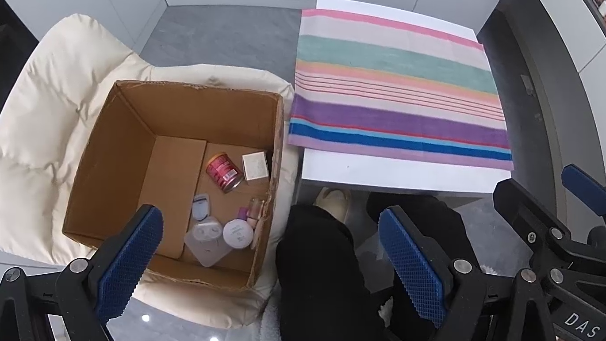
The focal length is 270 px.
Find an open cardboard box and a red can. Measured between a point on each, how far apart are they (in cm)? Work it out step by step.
Open cardboard box: pixel (126, 152), depth ≈ 47.9 cm
Red can: pixel (223, 172), depth ≈ 50.8 cm
Gap across the image ≈ 19.7 cm
Depth gap = 50.8 - 47.9 = 2.9 cm
Total distance = sqrt(gap across the image^2 + depth gap^2) = sqrt(19.7^2 + 2.9^2) = 19.9 cm
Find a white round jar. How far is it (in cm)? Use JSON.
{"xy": [237, 234], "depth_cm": 47.1}
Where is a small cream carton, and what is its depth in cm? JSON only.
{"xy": [256, 166], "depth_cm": 51.3}
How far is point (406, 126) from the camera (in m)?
0.547
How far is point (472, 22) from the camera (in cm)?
106.6
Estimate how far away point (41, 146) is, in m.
0.391
